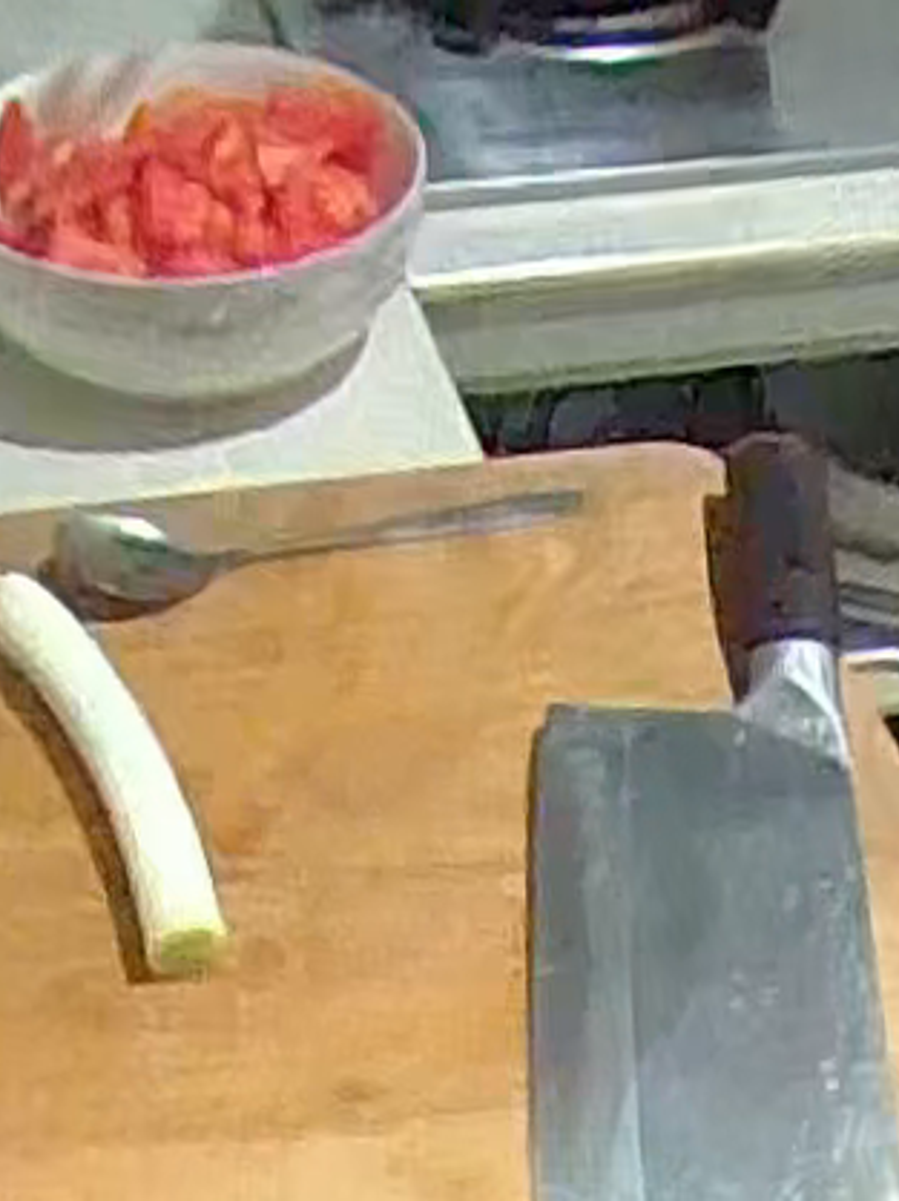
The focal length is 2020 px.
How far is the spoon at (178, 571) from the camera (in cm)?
64.0
